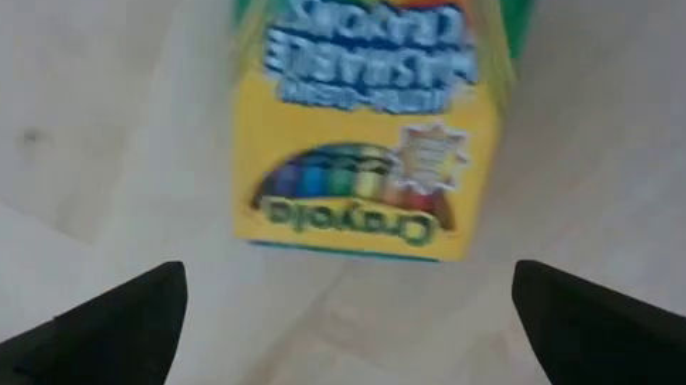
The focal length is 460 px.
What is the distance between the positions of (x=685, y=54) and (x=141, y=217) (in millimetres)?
184

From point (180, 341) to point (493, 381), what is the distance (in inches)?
5.40

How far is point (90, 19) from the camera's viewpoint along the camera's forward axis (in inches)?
5.43

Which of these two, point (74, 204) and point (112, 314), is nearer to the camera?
point (112, 314)

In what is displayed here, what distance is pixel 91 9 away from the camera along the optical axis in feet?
0.45

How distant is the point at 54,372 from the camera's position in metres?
0.06

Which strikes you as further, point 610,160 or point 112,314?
point 610,160

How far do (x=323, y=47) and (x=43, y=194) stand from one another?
12.7cm

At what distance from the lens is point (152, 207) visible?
0.17 metres

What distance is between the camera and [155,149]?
0.16 meters

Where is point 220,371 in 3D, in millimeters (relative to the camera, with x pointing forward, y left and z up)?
(203, 56, -82)

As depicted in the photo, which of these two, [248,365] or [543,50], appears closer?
[543,50]

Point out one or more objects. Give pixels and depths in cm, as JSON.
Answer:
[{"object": "box", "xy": [372, 101], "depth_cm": 12.0}]

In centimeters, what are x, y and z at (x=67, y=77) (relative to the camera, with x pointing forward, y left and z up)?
(14.6, 9.2, 3.8)

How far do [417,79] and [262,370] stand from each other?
148mm

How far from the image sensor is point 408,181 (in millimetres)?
131

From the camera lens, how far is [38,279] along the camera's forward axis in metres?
0.18

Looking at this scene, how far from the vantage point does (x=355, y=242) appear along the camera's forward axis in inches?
5.46
